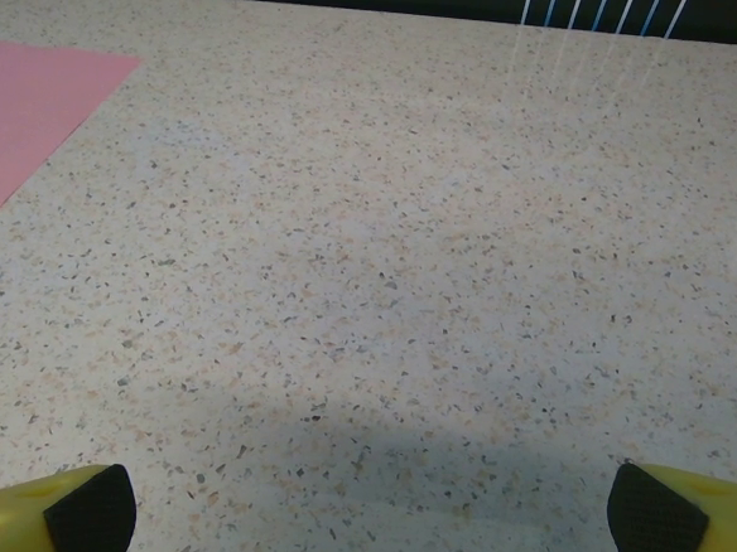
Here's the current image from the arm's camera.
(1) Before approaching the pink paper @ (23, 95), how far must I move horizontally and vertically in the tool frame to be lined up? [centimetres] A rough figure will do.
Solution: left by 21 / up by 6
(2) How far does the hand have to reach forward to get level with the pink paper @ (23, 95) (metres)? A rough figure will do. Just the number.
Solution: 0.26
